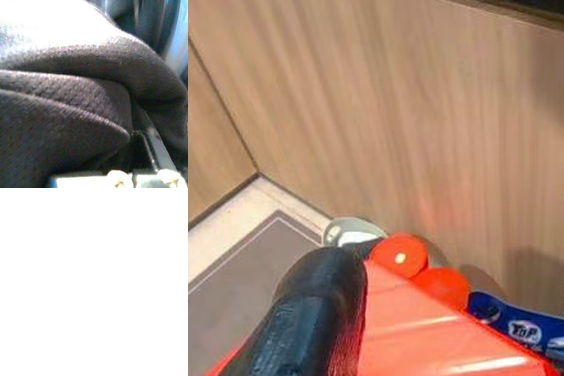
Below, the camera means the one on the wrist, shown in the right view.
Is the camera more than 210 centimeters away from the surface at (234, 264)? no
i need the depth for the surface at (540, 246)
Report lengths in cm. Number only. 69
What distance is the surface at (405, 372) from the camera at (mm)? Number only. 377
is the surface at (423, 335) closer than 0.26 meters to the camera no
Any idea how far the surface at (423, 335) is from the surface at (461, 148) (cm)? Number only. 34
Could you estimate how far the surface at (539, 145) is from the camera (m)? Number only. 0.57
